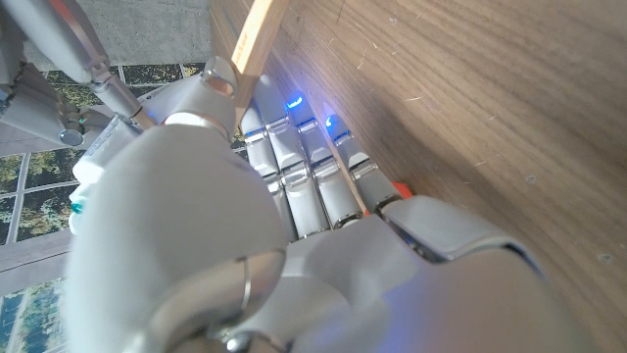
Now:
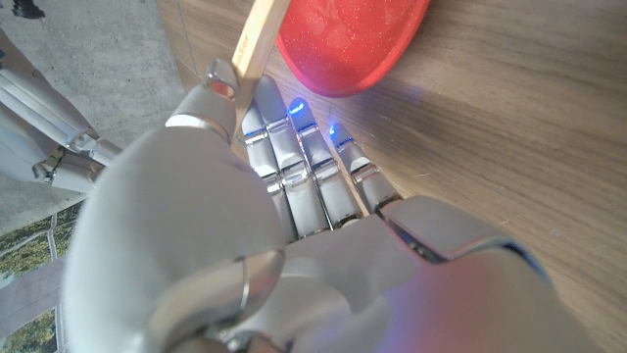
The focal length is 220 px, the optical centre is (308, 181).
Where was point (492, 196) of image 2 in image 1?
[477, 129]
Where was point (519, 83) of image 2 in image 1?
out of view
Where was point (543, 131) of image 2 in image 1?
[568, 37]
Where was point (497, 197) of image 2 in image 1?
[482, 130]
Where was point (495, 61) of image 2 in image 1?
out of view
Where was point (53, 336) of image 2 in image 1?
[15, 178]
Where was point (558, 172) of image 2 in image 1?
[565, 96]
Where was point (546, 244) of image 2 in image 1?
[514, 193]
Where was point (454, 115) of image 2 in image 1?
[470, 14]
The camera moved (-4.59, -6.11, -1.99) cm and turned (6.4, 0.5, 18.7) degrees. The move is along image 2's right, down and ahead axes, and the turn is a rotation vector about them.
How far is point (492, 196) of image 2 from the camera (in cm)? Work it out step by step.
In image 1: (477, 129)
Lens distortion: small
Without the rotation = (477, 129) rotated by (-6.4, -0.5, -18.7) degrees = (448, 105)
Shift in y = 105 − 196 = -91 px
Pixels from centre = 105 − 181 = -76 px
Depth = (focal length × move down − pixels from centre × move ahead) ÷ shift = (220 × (-6.11) − (-76) × (-1.99)) ÷ (-91) = (-1344.2 − 151.24) ÷ (-91) = -1495.44 ÷ (-91) = 16.4 cm
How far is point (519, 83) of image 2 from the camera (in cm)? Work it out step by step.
In image 1: out of view, so can't triangulate
Depth by eye ≈ 13.7 cm
